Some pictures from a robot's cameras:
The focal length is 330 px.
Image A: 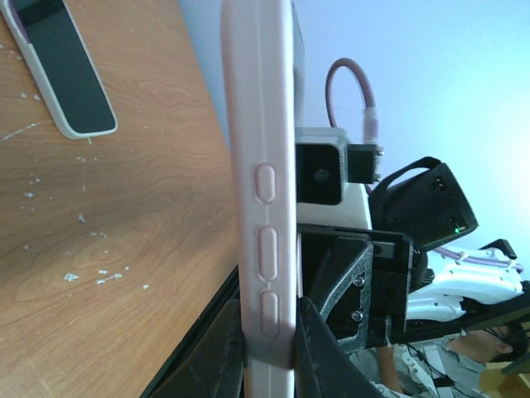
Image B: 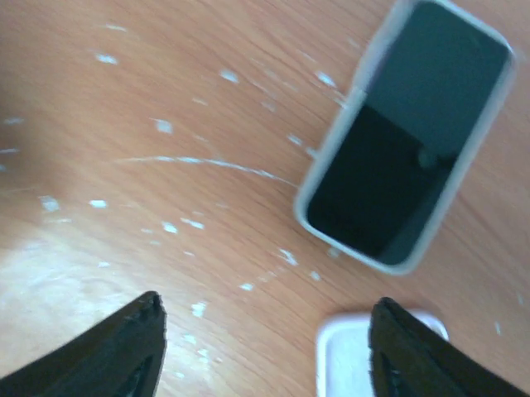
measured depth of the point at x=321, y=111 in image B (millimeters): 188
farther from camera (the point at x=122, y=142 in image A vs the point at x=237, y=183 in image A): point at x=122, y=142 in image A
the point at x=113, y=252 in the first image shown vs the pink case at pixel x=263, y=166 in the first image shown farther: point at x=113, y=252 in the first image shown
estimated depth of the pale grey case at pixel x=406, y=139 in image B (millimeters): 180
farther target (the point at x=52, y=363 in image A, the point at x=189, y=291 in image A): point at x=189, y=291 in image A
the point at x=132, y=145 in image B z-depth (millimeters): 179
